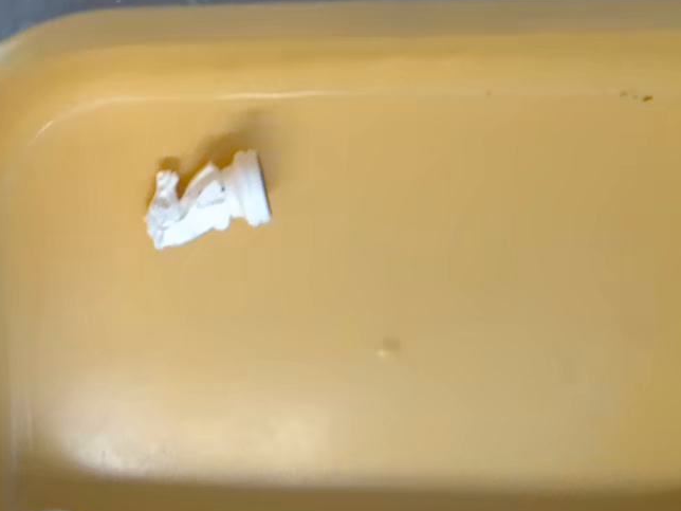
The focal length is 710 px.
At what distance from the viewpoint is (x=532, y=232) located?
217 millimetres

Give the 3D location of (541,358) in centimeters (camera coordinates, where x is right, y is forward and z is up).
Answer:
(4.7, 22.7, -2.4)

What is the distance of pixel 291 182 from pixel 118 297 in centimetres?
5.4

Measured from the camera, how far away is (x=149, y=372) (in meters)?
0.20

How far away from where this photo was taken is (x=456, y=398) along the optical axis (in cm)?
22.3

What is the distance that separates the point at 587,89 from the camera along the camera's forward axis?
0.21 meters

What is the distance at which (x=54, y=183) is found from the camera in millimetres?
175

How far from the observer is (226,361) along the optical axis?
0.660 ft

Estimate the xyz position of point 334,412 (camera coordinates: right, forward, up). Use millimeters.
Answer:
(-4, 214, -40)

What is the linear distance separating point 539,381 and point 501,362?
0.01 m

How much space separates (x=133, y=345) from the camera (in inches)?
7.56

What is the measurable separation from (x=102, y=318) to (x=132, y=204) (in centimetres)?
3.1

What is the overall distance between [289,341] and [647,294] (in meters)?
0.09

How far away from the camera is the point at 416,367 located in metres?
0.22

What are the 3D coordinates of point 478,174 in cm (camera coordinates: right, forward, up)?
(3.1, 20.9, 2.0)

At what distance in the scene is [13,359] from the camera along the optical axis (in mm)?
182

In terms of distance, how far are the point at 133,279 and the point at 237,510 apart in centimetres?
7.0

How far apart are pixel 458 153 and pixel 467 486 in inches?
3.41
